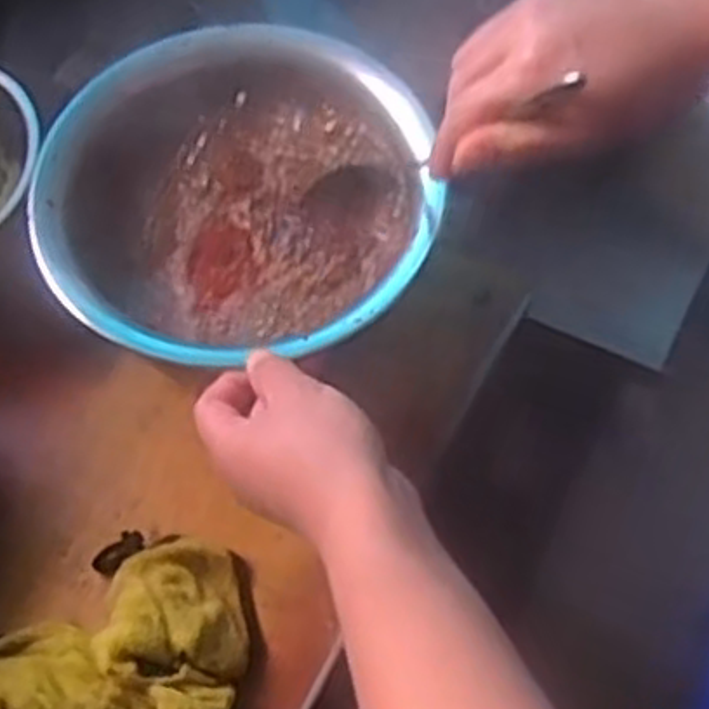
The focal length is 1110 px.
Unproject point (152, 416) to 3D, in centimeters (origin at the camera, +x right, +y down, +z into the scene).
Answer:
(-11.8, 3.6, 63.7)

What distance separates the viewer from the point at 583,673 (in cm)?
112.8

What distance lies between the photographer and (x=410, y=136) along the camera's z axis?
1.943 ft

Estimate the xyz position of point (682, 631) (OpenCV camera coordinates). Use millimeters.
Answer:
(338, 287, 1162)

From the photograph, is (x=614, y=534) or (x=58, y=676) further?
(x=614, y=534)

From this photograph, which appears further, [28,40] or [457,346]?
[28,40]

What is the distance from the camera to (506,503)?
1171 millimetres

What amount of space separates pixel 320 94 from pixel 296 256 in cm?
10.7

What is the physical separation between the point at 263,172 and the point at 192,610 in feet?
0.803

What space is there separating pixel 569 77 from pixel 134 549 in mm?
329

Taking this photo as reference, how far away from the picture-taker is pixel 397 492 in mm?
445

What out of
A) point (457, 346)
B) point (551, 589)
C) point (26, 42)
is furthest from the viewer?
point (551, 589)

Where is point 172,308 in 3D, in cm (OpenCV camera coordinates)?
(-9.9, -2.5, 59.6)

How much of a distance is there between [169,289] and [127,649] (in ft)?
0.628

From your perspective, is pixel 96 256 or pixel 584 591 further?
pixel 584 591

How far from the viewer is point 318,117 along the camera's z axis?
629mm

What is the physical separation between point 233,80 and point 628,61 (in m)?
0.269

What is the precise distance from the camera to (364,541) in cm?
41.7

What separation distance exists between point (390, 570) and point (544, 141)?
7.23 inches

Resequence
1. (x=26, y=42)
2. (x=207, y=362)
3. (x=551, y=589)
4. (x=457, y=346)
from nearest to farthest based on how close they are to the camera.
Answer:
(x=207, y=362) → (x=457, y=346) → (x=26, y=42) → (x=551, y=589)

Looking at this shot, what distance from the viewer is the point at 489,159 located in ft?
1.509

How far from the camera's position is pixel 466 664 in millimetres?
378

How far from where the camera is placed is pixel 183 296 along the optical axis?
592 mm
